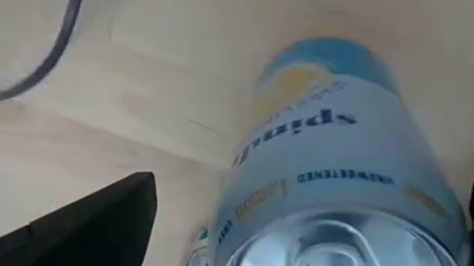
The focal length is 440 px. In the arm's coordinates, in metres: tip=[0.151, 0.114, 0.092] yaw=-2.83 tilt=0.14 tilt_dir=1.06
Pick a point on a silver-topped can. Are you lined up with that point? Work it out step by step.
Silver-topped can: pixel (333, 225)
Spot straight below the gripper: (318, 186)
Offset right in the image ≈ 0.003 m
Offset up in the image ≈ 0.002 m
Image right, in the arm's axes = (cos(yaw), sin(yaw)) = (cos(-2.83), sin(-2.83)) = (-0.952, -0.307)
Image up, in the arm's axes = (-sin(yaw), cos(yaw)) = (0.307, -0.952)
Move = offset right × image right + offset up × image up = 0.003 × (-0.952, -0.307) + 0.002 × (0.307, -0.952) = (-0.002, -0.003) m
Goal = tip + move = (0.151, 0.114) + (-0.002, -0.003) = (0.149, 0.111) m
Length of the move = √((-0.002)² + (-0.003)²) = 0.004 m
Lined up (within 0.02 m)? 0.004 < 0.02, so yes
